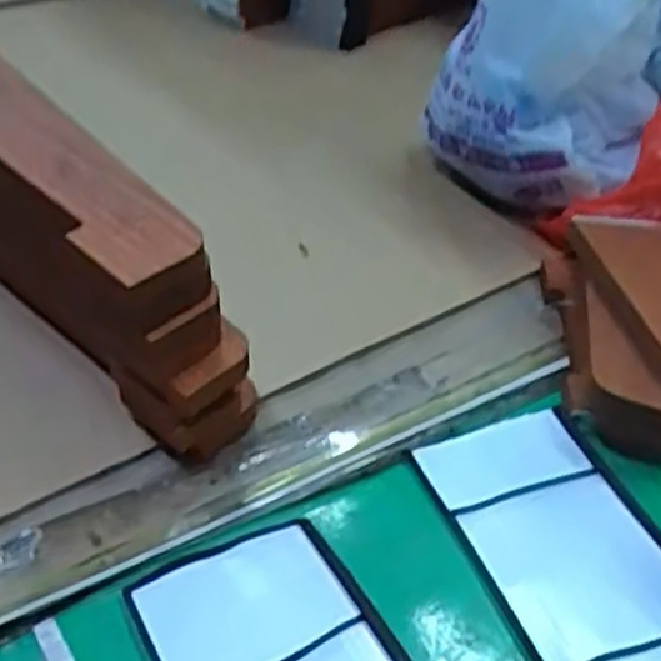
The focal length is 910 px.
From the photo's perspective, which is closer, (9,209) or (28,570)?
(28,570)

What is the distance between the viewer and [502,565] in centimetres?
44.4

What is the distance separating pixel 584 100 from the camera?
631 mm

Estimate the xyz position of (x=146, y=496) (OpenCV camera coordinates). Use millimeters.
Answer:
(-95, 86, 469)

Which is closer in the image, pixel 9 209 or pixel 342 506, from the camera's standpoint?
pixel 342 506

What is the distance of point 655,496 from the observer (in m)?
0.49

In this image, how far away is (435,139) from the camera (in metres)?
0.72

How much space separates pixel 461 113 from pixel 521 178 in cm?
6.4

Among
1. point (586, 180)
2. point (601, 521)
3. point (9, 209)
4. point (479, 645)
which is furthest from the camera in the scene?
point (586, 180)

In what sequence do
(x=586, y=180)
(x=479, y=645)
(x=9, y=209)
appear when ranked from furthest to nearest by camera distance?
(x=586, y=180)
(x=9, y=209)
(x=479, y=645)

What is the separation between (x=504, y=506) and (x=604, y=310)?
0.467 ft

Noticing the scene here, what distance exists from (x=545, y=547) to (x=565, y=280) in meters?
0.22

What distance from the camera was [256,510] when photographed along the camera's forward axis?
0.47 m

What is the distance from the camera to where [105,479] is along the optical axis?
47.9 cm

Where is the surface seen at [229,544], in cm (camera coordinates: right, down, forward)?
(-5.0, 10.5, 44.7)

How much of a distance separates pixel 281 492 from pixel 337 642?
9.7 cm

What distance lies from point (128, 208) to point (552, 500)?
26.4cm

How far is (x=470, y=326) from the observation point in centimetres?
59.9

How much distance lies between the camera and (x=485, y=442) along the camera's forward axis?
51.1 cm

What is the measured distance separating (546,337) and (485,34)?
20.9 centimetres

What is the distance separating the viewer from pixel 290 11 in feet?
3.36

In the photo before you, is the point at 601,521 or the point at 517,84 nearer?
the point at 601,521

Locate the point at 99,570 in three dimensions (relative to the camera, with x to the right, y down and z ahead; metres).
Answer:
(-0.110, 0.114, 0.433)
